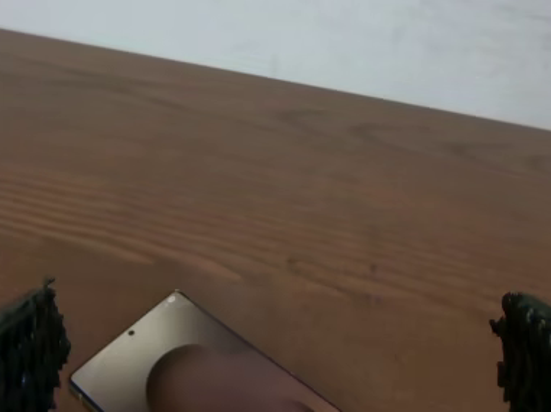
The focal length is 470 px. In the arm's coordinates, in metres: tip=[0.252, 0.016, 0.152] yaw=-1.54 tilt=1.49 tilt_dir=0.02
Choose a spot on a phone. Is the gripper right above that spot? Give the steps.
Phone: at (180, 366)
Where the gripper would land: below the picture
Gap right in the picture: about -0.035 m
Gap up in the picture: about 0.091 m
Picture right, in the arm's axes = (cos(yaw), sin(yaw)) = (cos(-1.54), sin(-1.54)) = (0.031, -1.000)
Picture up, in the arm's axes = (-sin(yaw), cos(yaw)) = (1.000, 0.031)
Move = gap right * picture right + gap up * picture up = -0.035 * (0.031, -1.000) + 0.091 * (1.000, 0.031) = (0.090, 0.038) m
Goal = tip + move = (0.252, 0.016) + (0.090, 0.038) = (0.342, 0.054) m
Length of the move = sqrt(0.090^2 + 0.038^2) = 0.098 m
Lined up (within 0.02 m)? 0.098 >= 0.02, so no
